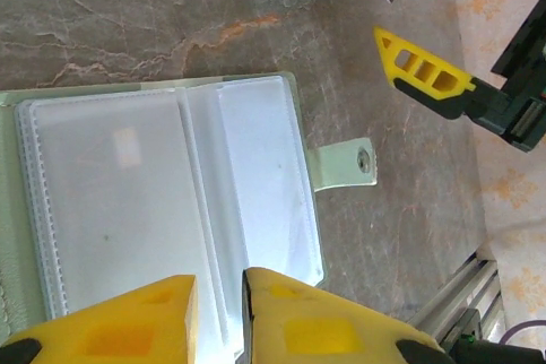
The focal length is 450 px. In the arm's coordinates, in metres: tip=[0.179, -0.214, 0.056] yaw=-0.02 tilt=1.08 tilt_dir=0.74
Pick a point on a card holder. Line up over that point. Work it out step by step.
Card holder: at (153, 196)
Going straight down, the gripper lands at: (107, 281)
Offset right in the picture ≈ 0.016 m
Offset up in the picture ≈ 0.022 m
Picture right, in the arm's axes = (cos(yaw), sin(yaw)) = (cos(-0.02), sin(-0.02)) = (1.000, -0.020)
Picture up, in the arm's axes = (-sin(yaw), cos(yaw)) = (0.020, 1.000)
Move = offset right × picture right + offset up × picture up = 0.016 × (1.000, -0.020) + 0.022 × (0.020, 1.000) = (0.016, 0.022) m
Goal = tip + move = (0.179, -0.214) + (0.016, 0.022) = (0.195, -0.192) m
Length of the move = √(0.016² + 0.022²) = 0.027 m
Lined up before moving (within 0.02 m)? 0.027 ≥ 0.02, so no
